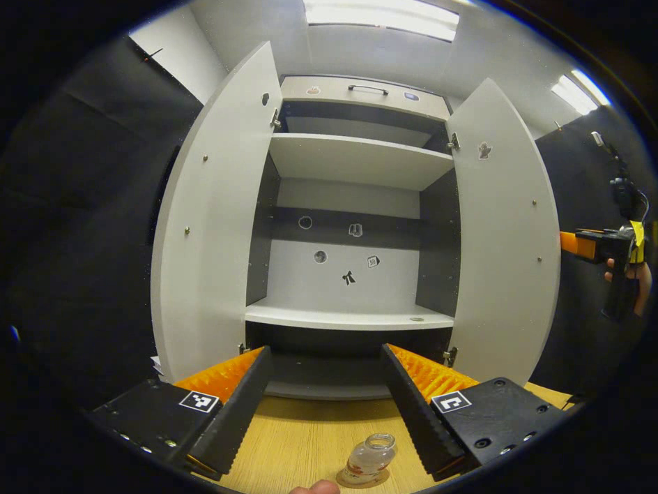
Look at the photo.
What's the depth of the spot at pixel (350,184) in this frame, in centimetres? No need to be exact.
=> 68 cm
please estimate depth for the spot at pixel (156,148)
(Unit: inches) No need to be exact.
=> 25 in
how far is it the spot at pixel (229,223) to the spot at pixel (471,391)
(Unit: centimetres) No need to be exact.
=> 34 cm
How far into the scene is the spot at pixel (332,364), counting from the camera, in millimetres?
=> 562 mm
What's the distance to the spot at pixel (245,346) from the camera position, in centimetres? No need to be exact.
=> 38 cm
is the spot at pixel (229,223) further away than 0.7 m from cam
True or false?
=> false
